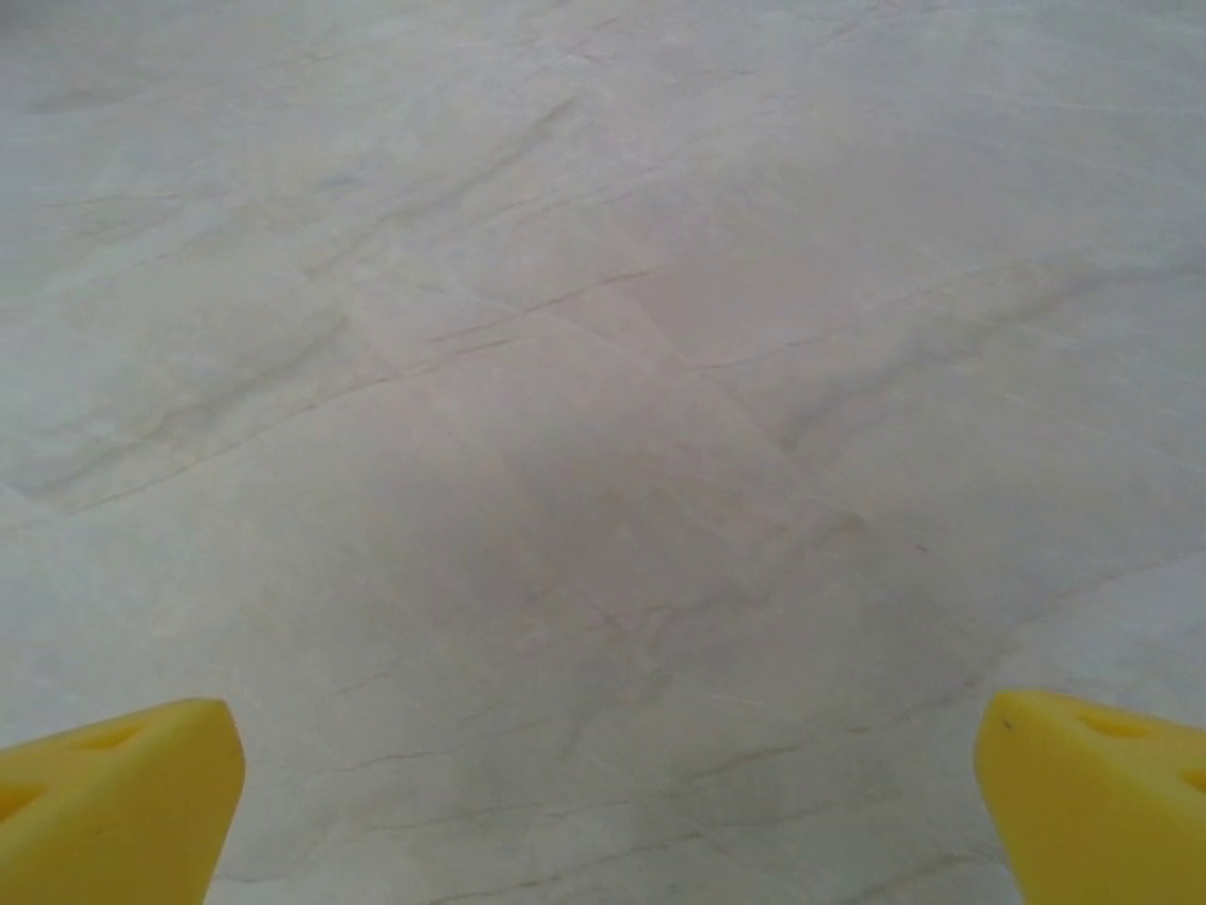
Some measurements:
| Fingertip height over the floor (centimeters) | 5.4 |
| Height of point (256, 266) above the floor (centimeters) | 0.0 |
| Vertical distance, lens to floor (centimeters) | 15.3 |
